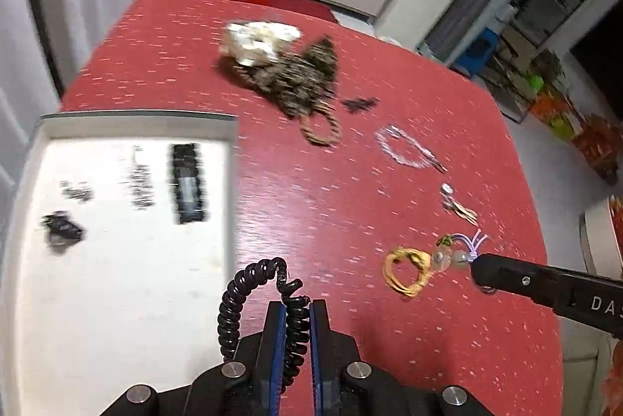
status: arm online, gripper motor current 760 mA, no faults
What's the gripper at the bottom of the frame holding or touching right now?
It appears to have a black coiled cord between its jaws.
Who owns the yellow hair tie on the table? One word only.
Unknown
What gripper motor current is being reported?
The reported gripper motor current is 760 mA.
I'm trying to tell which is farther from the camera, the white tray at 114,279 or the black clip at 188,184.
the black clip
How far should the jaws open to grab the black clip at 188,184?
2.8 centimeters
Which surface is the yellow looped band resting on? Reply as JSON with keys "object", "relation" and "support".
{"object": "yellow looped band", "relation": "on", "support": "red table"}
